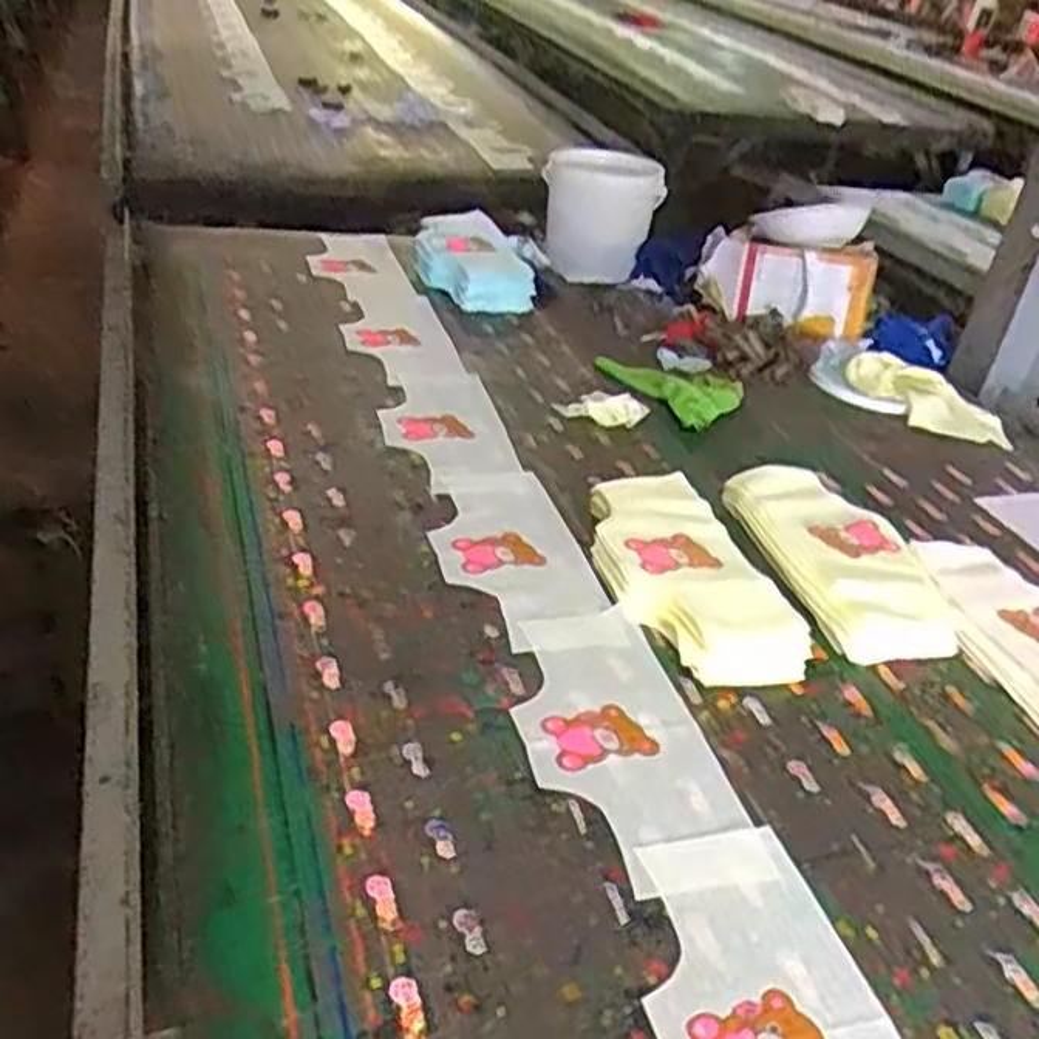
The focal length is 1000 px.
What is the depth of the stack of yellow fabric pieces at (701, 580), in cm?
100.6
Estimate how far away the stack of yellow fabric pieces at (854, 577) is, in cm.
107.0
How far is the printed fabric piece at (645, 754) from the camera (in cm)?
83.1
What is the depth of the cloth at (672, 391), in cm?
141.0
